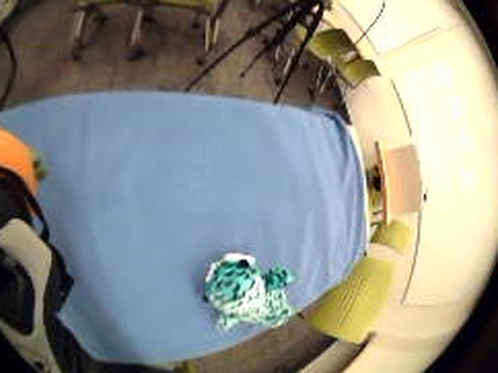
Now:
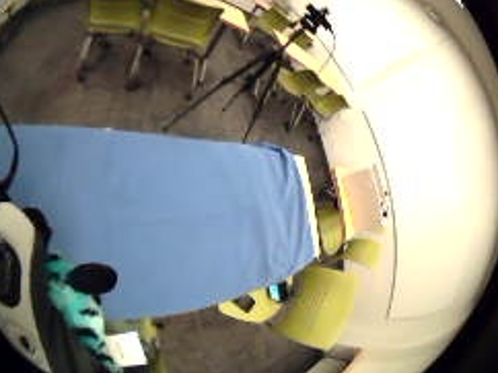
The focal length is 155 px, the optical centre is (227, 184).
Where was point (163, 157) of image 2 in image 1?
[179, 125]
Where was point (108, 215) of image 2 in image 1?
[92, 240]
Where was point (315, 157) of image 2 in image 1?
hidden
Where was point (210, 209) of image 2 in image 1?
[263, 208]
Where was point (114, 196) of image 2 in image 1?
[97, 206]
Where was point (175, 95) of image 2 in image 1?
[185, 62]
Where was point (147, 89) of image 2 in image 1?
[152, 57]
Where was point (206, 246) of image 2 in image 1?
[258, 266]
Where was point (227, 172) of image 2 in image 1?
[281, 146]
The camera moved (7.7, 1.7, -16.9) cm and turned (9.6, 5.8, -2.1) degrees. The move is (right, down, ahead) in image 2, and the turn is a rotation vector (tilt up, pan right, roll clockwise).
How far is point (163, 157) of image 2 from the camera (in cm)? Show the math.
Same point in image 1: (179, 125)
Lens distortion: small
Corrected for the turn = (179, 125) rotated by (-9.6, -5.8, 2.1) degrees = (166, 150)
Parallax in y = 150 - 157 = -7 px, too small to triangulate
Depth by eye ≈ 38.4 cm
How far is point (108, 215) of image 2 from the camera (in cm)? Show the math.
Same point in image 1: (92, 240)
Lens distortion: too large to triangulate
Depth by eye ≈ 28.4 cm
